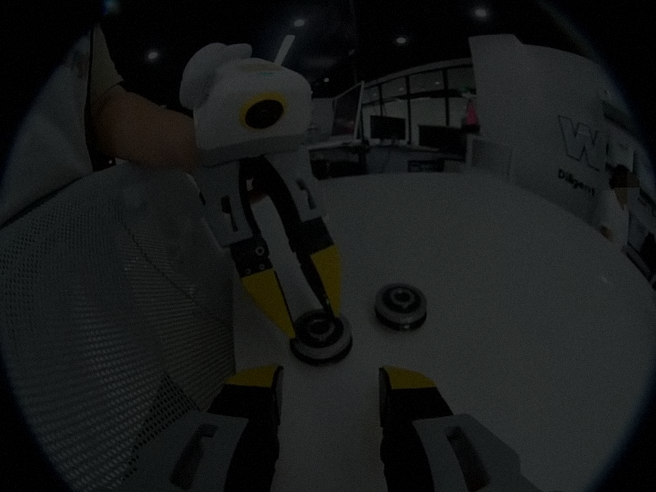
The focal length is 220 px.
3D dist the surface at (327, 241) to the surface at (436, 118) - 139.1 inches
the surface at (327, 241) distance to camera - 5.6 inches
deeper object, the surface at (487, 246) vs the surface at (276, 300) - The surface at (487, 246)
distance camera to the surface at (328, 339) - 5.3 inches
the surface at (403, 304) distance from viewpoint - 6.0 inches
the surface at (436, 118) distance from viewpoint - 97.3 inches
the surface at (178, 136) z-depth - 5.0 inches
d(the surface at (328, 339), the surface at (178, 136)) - 8.0 inches
